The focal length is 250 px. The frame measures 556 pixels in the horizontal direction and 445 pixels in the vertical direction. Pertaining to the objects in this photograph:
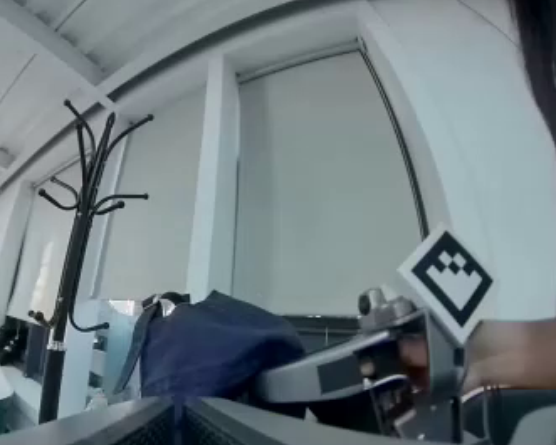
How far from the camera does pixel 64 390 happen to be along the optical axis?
844 millimetres

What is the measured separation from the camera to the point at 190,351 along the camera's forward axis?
153mm

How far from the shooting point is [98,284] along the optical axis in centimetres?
120.0

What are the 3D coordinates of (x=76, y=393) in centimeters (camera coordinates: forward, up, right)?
(90.1, -97.2, -106.8)

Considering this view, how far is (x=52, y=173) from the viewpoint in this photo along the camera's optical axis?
204.7cm

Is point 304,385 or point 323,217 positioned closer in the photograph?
point 304,385

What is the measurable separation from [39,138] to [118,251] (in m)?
1.97

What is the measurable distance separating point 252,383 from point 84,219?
2.165 feet

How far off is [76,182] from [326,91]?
205.7cm

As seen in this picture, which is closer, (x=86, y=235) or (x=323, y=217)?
(x=86, y=235)

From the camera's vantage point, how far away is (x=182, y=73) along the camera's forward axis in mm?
1604

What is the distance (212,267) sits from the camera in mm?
925

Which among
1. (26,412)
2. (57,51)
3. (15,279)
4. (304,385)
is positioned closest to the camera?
(304,385)

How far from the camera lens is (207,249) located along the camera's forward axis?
93.4 centimetres

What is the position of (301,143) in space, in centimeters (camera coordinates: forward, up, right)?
(128.4, 37.8, 12.2)

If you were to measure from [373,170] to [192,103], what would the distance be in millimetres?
1198

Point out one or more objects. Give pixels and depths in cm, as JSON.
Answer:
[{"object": "rack", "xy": [79, 259], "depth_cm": 52.9}, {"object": "cap", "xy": [209, 335], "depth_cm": 16.6}]

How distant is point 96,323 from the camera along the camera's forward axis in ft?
3.80
